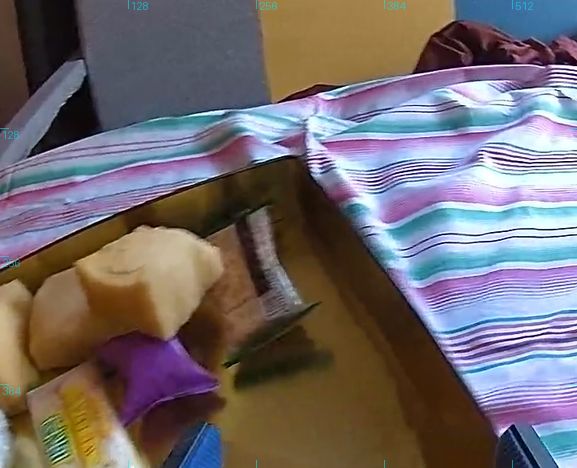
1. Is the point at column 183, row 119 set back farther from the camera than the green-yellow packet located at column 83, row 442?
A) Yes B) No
A) Yes
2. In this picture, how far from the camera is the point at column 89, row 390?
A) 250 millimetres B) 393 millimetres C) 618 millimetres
A) 250 millimetres
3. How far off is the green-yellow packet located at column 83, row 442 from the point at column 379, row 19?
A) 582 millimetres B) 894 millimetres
B) 894 millimetres
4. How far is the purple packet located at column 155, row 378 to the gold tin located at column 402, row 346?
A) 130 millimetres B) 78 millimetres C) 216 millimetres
A) 130 millimetres
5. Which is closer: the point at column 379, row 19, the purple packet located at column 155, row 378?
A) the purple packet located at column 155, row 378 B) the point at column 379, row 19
A) the purple packet located at column 155, row 378
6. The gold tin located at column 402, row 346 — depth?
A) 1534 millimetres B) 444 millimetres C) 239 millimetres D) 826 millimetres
C) 239 millimetres
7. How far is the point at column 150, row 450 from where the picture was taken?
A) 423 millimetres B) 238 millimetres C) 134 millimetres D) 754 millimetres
B) 238 millimetres
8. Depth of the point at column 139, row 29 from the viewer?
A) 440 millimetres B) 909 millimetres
B) 909 millimetres
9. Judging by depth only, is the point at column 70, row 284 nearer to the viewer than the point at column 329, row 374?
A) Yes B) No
B) No
